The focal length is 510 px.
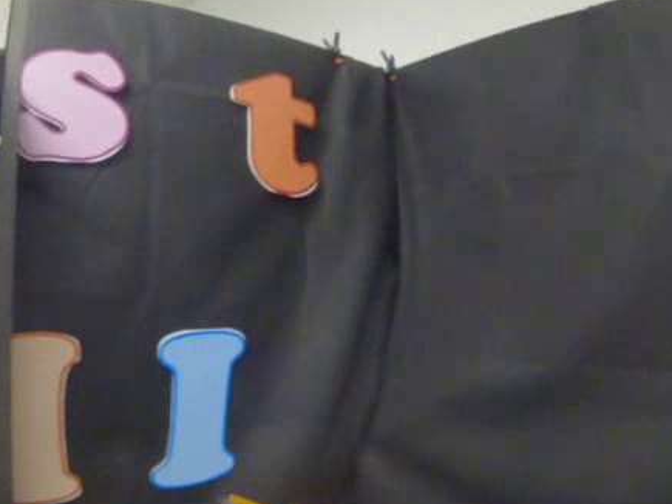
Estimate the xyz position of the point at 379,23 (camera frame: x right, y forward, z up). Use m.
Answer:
(0.223, 1.468, 0.799)

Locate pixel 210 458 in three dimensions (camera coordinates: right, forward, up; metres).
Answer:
(-0.172, 0.698, -0.362)

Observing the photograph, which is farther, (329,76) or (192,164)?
(329,76)

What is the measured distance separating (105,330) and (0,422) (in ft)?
1.248

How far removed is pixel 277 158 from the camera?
86.1 centimetres

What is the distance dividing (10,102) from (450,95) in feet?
3.136

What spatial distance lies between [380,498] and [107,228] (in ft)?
2.447

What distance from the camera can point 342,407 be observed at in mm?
876

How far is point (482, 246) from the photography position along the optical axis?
0.916 metres

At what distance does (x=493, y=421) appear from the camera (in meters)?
0.796

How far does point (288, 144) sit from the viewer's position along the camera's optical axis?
34.93 inches

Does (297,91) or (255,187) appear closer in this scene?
(255,187)

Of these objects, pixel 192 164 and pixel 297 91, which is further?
pixel 297 91

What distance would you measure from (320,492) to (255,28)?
1037 millimetres

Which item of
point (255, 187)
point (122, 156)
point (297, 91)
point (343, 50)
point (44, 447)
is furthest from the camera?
point (343, 50)

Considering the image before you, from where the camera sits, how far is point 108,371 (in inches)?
23.97

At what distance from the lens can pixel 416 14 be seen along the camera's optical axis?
1373 mm

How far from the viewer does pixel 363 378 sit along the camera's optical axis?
3.006 ft

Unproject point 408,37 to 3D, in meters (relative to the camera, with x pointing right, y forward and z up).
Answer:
(0.285, 1.363, 0.688)

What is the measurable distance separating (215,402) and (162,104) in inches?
21.40

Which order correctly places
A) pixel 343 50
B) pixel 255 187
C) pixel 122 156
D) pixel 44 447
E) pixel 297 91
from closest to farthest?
pixel 44 447 → pixel 122 156 → pixel 255 187 → pixel 297 91 → pixel 343 50

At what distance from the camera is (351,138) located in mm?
1012

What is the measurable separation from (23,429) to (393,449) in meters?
0.658
